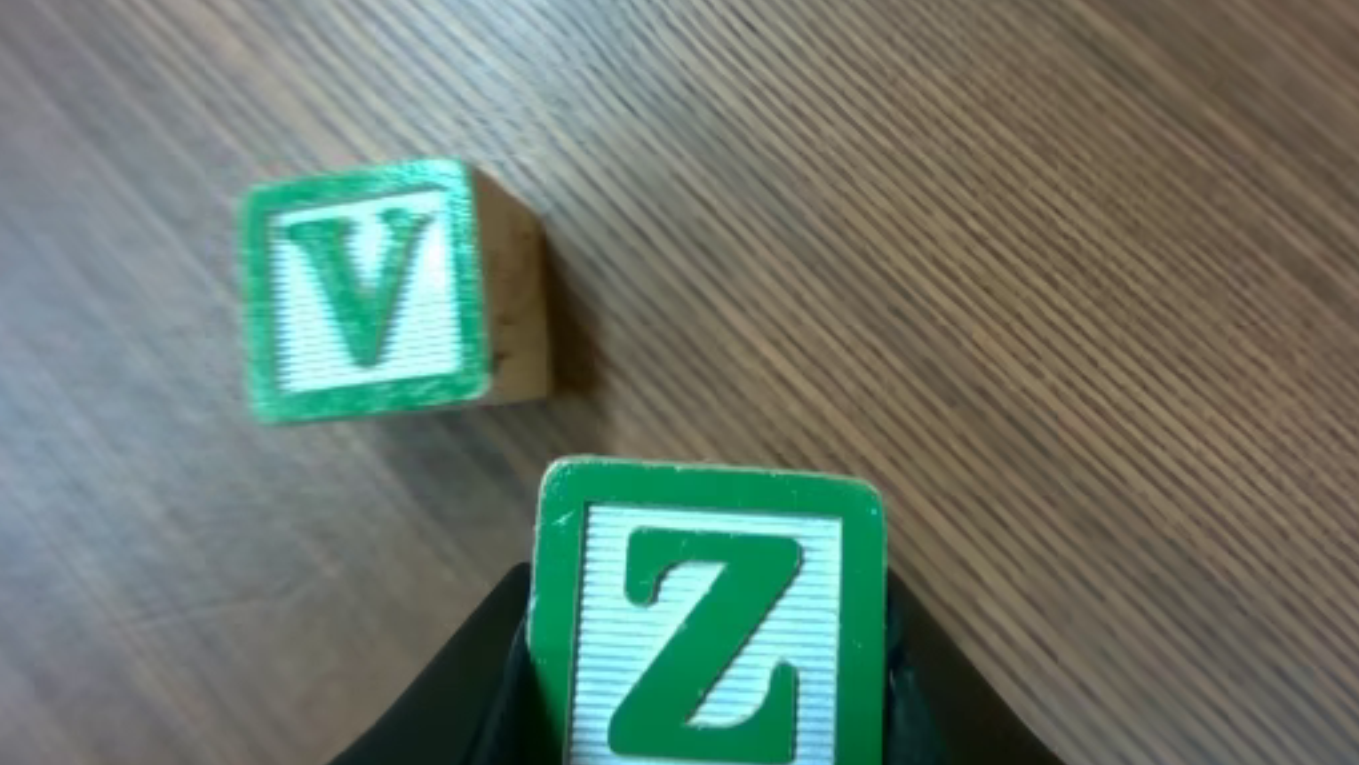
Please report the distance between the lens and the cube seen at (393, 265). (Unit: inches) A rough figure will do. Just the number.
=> 4
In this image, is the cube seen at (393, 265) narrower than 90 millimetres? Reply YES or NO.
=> YES
